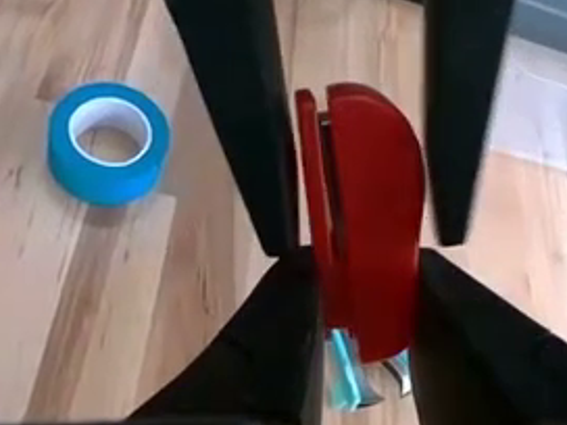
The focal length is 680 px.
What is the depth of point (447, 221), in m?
0.094
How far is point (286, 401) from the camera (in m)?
0.061
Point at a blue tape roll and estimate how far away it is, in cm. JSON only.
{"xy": [107, 105], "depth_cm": 36.3}
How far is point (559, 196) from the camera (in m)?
0.472
